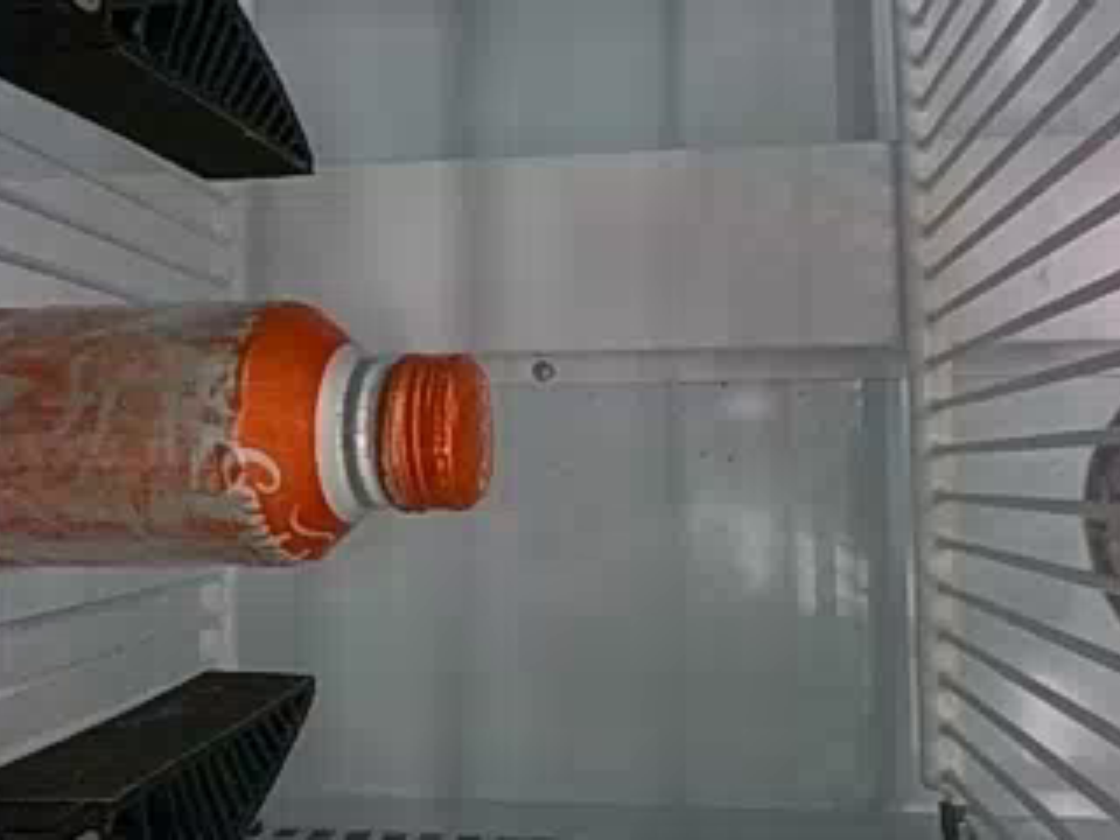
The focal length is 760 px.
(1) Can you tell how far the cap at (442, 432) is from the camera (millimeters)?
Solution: 165 millimeters
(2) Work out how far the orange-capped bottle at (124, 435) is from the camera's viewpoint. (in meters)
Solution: 0.156 meters
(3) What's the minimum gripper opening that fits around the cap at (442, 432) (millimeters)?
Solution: 26 millimeters
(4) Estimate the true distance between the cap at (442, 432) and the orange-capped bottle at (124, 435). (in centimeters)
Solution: 6.5 centimeters
